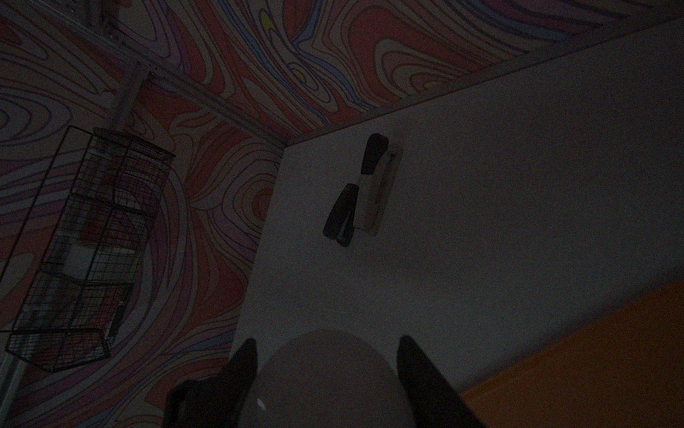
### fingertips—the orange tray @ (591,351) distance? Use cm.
roughly 25.5 cm

